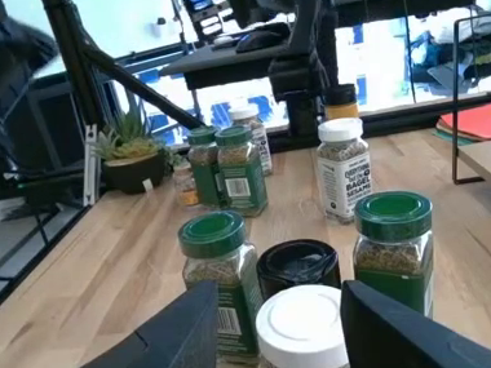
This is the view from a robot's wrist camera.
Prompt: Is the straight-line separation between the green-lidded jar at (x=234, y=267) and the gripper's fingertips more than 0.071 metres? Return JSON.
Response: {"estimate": true}

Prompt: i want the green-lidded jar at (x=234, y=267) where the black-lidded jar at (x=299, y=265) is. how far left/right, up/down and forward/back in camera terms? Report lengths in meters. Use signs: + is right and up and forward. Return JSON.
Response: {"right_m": 0.036, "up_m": 0.005, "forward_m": -0.036}

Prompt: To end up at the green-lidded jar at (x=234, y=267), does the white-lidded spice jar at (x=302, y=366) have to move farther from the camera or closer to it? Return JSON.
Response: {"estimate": "farther"}

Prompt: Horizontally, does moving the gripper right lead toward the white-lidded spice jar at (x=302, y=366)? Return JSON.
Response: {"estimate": true}

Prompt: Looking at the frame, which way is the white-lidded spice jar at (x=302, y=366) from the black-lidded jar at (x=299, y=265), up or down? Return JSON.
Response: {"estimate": "down"}

